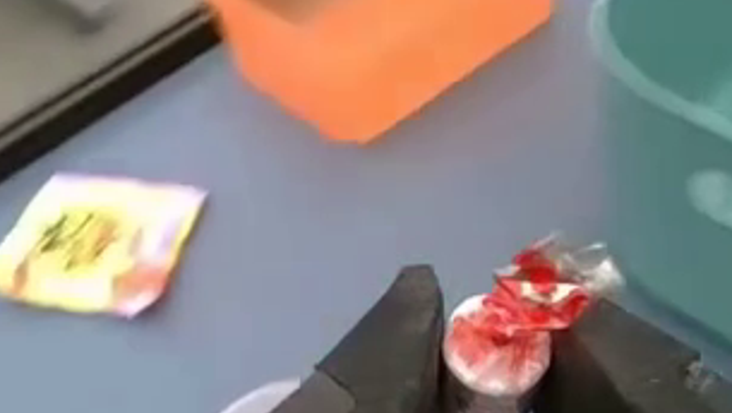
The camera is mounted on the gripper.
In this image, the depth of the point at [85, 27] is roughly two hundred six centimetres.
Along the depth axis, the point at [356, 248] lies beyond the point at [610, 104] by ten centimetres.
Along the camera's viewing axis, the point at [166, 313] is thirty-five centimetres out.
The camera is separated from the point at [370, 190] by thirty-nine centimetres.
